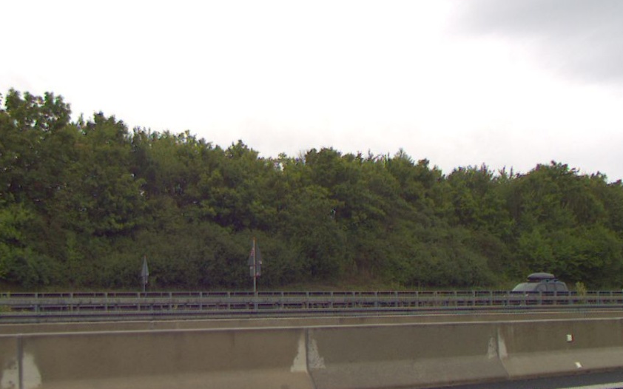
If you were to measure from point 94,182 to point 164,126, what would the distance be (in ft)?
42.6

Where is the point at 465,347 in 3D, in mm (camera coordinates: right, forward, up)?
(2159, 10625, -2112)

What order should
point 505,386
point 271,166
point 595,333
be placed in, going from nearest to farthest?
point 505,386 < point 595,333 < point 271,166

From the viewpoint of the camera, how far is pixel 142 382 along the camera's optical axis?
7.31 meters

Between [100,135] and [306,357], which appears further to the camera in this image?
[100,135]

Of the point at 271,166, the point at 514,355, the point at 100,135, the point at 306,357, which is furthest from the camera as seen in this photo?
the point at 271,166

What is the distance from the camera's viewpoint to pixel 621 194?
276 feet

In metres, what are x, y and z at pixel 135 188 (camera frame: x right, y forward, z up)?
(-12.12, 49.13, 0.41)

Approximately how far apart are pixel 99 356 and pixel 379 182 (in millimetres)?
62249

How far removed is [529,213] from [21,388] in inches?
2880

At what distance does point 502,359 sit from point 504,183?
72.5m

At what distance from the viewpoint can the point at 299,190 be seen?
59150 millimetres

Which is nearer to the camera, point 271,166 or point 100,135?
point 100,135

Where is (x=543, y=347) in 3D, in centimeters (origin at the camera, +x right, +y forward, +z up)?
(352, 1166, -228)

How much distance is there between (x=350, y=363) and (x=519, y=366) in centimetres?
315

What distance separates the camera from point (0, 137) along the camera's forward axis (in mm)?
46557

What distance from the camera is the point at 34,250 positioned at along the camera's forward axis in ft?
140

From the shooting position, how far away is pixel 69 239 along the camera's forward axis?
44.6 metres

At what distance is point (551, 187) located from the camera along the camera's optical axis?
257ft

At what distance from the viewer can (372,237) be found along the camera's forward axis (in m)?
61.9

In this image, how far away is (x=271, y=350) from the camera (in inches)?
333

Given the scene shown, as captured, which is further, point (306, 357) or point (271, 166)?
point (271, 166)

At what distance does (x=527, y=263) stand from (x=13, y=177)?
48.9 m
